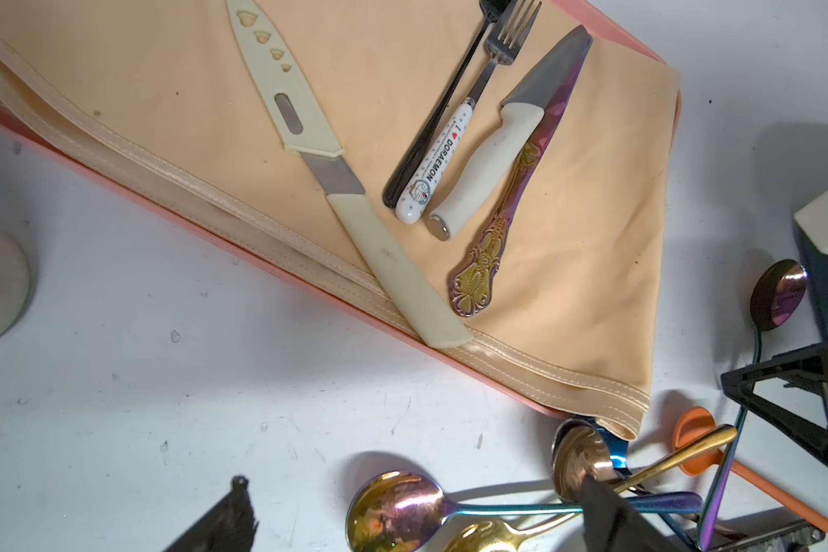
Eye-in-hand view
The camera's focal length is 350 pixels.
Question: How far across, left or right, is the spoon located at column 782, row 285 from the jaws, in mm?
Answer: 267 millimetres to the right.

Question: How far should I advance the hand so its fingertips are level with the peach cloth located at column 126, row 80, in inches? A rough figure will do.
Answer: 6 inches.

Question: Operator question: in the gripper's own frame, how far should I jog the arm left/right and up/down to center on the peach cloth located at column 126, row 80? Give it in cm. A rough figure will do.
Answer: 15 centimetres to the left / 10 centimetres up.

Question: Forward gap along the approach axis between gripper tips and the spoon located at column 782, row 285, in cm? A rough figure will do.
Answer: 17 centimetres.

